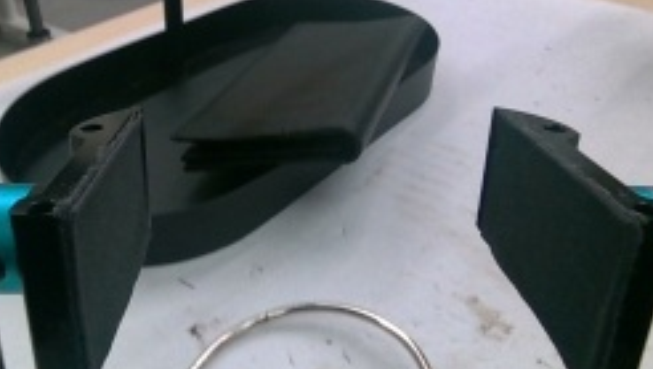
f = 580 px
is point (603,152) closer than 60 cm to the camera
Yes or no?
yes
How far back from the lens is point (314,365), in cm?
The camera is 21.9 cm from point (314,365).
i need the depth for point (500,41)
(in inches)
I'd say 17.8 in.
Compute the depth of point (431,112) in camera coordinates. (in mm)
Roughly 365 mm.
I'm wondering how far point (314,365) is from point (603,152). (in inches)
I'd say 8.6 in.
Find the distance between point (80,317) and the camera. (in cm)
About 7.4 cm from the camera.
